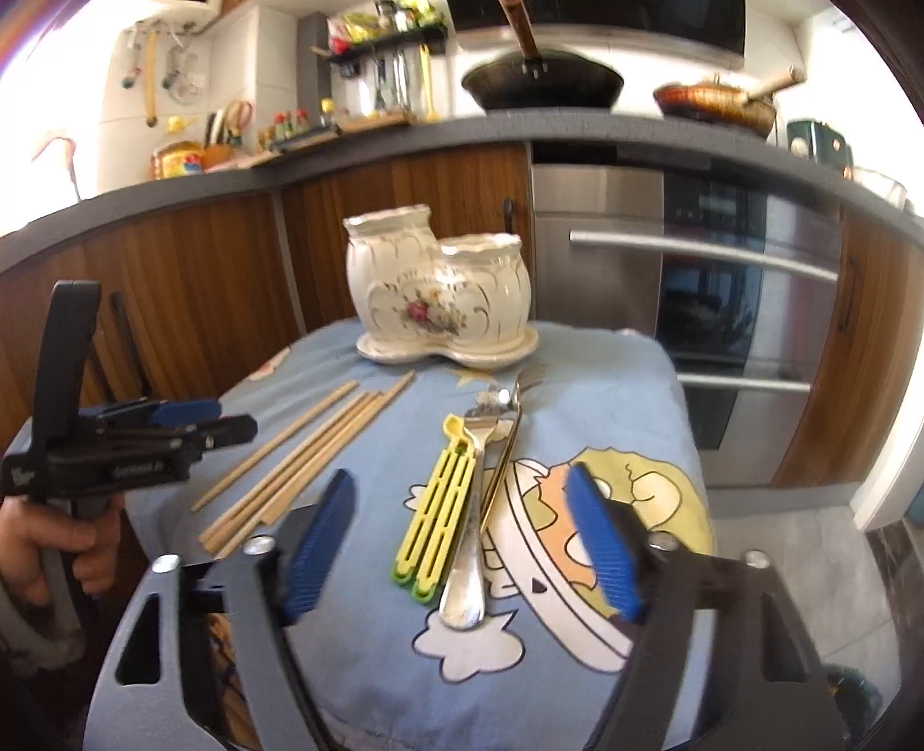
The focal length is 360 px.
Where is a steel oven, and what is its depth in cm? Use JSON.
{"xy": [722, 288], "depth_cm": 44.7}
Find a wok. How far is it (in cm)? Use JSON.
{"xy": [543, 81], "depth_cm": 47.7}
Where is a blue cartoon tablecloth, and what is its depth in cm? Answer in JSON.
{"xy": [607, 393], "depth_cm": 28.2}
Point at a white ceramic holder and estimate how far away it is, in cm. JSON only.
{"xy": [432, 288], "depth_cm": 30.1}
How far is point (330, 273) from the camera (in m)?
0.623
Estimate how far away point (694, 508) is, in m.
0.164
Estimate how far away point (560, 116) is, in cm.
37.7
